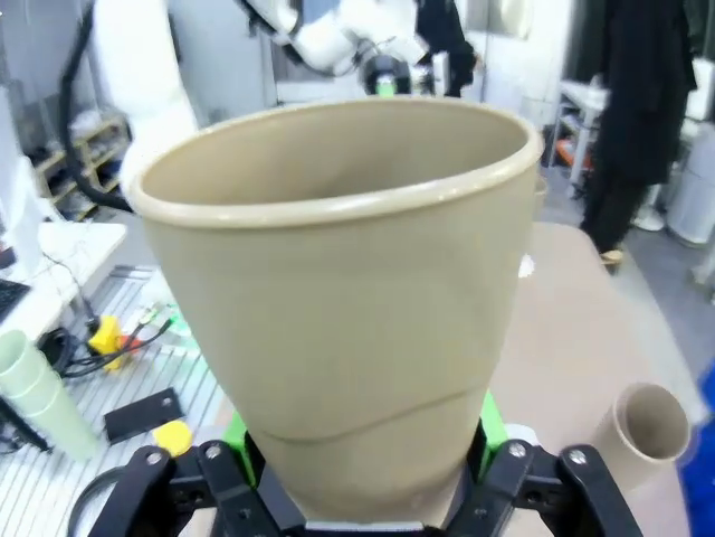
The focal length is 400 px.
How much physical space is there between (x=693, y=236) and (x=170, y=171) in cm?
319.5

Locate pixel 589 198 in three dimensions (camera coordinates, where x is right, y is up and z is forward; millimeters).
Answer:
(1260, 433, 1954)

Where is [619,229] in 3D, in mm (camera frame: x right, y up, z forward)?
(1390, 255, 1854)

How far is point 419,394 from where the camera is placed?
76 mm

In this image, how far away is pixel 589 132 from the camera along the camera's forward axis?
2.304m

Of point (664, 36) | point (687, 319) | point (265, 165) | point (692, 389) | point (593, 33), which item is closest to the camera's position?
point (265, 165)

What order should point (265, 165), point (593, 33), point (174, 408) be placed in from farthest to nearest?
point (593, 33)
point (174, 408)
point (265, 165)

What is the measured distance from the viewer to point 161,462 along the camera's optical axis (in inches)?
3.49

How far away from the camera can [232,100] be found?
11.913 feet

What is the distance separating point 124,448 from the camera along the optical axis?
55.4 cm

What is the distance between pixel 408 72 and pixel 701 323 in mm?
2152

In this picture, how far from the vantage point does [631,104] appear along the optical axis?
1.440m

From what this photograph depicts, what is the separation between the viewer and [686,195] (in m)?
2.121

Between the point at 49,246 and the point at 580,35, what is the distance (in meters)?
4.171

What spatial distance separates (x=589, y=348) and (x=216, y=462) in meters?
0.570

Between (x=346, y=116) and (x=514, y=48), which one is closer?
(x=346, y=116)

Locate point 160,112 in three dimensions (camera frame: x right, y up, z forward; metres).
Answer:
(-0.292, 0.242, 0.513)

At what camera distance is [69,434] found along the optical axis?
48.0 cm

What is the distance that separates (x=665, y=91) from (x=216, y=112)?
12.481ft

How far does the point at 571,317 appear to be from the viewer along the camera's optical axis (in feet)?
1.872

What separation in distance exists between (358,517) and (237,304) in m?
0.087

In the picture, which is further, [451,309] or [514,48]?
[514,48]

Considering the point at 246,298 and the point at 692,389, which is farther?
the point at 692,389
